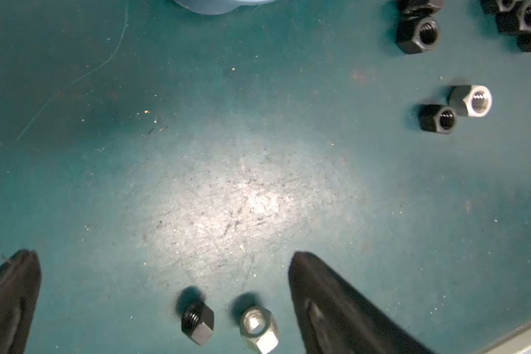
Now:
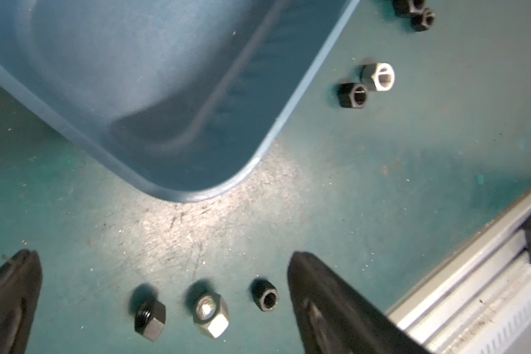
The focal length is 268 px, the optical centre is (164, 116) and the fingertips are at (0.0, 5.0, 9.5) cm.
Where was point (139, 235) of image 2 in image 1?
[192, 237]
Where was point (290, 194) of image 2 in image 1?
[354, 218]
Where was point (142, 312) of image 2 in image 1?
[189, 313]
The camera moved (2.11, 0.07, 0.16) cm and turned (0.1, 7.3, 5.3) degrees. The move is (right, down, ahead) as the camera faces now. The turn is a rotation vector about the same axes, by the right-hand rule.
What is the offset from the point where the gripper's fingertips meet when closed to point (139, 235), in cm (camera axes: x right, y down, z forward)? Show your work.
Same point in image 1: (192, 237)
Lens distortion: small
Corrected for the turn = (192, 237) rotated by (-0.1, -7.3, -5.3) degrees = (169, 235)
Shift in x = 169 − 139 = 30 px
Pixels from centre = 169 − 164 = 5 px
Depth = (focal length × move right − pixels from centre × move ahead) ÷ shift = (268 × 2.11 − 5 × 0.16) ÷ 30 = (565.48 − 0.8) ÷ 30 = 564.68 ÷ 30 = 18.8 cm
Right of the camera ≈ -1.8 cm
Down from the camera ≈ 7.8 cm
Offset = (right, down, depth) − fingertips = (-1.8, 7.8, 18.8) − (0.0, 5.0, 9.5) = (-1.8, 2.8, 9.3) cm
Between the fingers? no
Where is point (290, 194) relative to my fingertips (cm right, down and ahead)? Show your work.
Same point in image 1: (354, 218)
Lens distortion: small
Corrected for the turn = (354, 218) rotated by (-0.1, -7.3, -5.3) degrees = (315, 195)
Shift in x = 315 − 290 = 25 px
Pixels from centre = 315 − 164 = 151 px
Depth = (focal length × move right − pixels from centre × move ahead) ÷ shift = (268 × 2.11 − 151 × 0.16) ÷ 25 = (565.48 − 24.16) ÷ 25 = 541.32 ÷ 25 = 21.7 cm
Right of the camera ≈ 10.2 cm
Down from the camera ≈ 5.9 cm
Offset = (right, down, depth) − fingertips = (10.2, 5.9, 21.7) − (0.0, 5.0, 9.5) = (10.2, 0.9, 12.2) cm
Between the fingers? no
